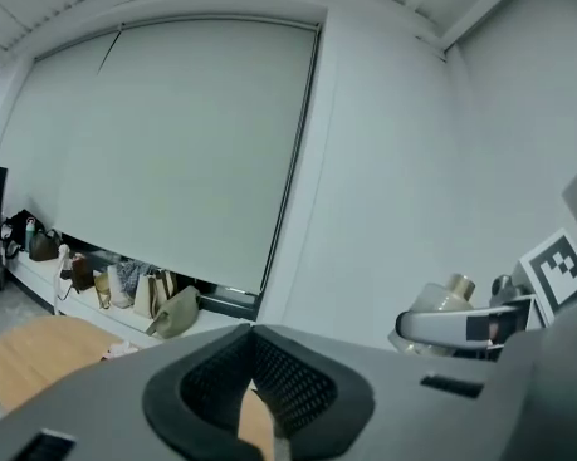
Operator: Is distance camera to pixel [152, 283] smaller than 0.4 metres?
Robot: no
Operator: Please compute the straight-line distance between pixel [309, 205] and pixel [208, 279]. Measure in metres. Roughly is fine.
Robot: 0.72 metres
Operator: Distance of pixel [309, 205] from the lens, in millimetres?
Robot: 904 millimetres
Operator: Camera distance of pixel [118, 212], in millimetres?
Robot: 924 millimetres
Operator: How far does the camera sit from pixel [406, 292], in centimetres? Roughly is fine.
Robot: 99 centimetres
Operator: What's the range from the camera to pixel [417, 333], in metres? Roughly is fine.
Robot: 0.13 metres
